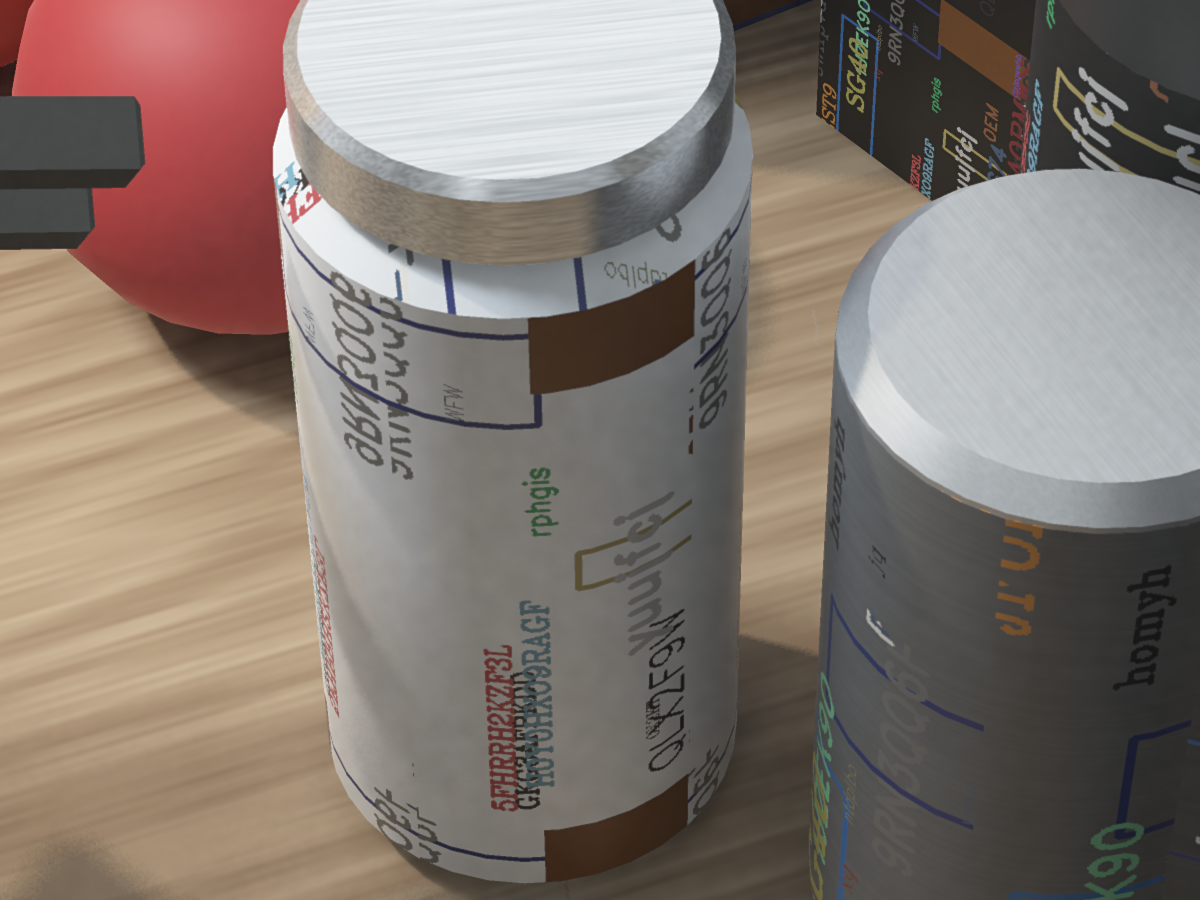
### For the log: distance between the spot at pixel 332,695 and the jar located at 521,414?
90mm.

### Tell me how far it is between the spot at pixel 1062,356 and the spot at pixel 219,373.
212mm.

### For this image, determine the depth of the jar located at 521,414.
493mm.

### Depth reading at the spot at pixel 1087,280?
491mm.

### Say the depth of the spot at pixel 335,751.
579mm.

